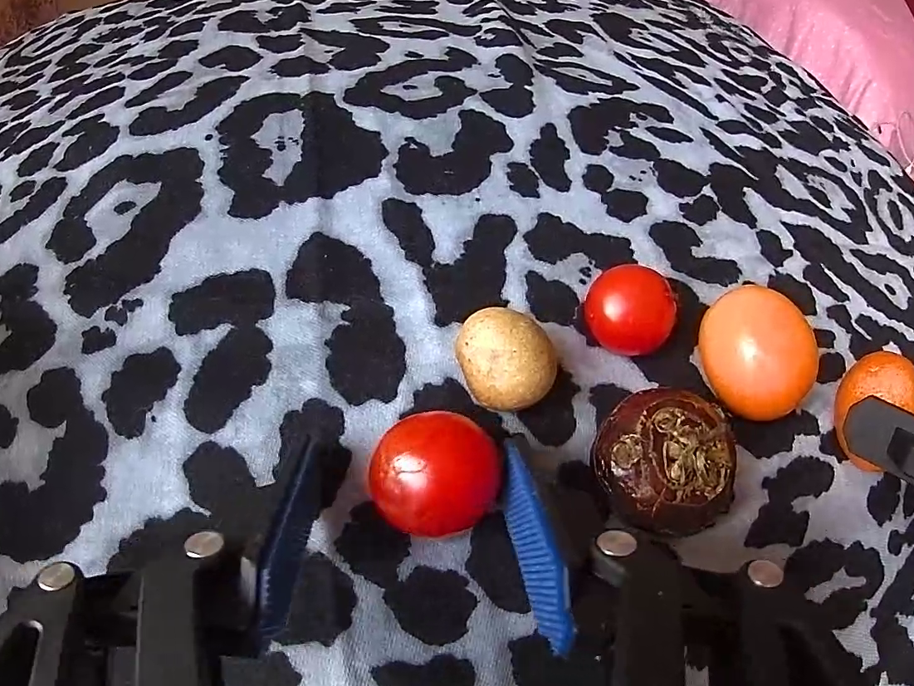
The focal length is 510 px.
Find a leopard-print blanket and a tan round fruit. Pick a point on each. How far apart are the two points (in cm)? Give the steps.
Leopard-print blanket: pixel (212, 208), depth ≈ 17.6 cm
Tan round fruit: pixel (505, 360), depth ≈ 12.5 cm
Offset in the image plane ≈ 10.9 cm
Depth offset = 17.6 − 12.5 = 5.1 cm
Distance = √(offset in the image plane² + depth offset²) = √(10.9² + 5.1²) = 12.0 cm
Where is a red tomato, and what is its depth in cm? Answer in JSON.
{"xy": [434, 474], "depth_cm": 10.5}
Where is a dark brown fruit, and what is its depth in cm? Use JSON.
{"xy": [665, 462], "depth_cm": 10.8}
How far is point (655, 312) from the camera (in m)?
0.14
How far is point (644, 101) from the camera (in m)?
0.23
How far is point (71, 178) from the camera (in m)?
0.19
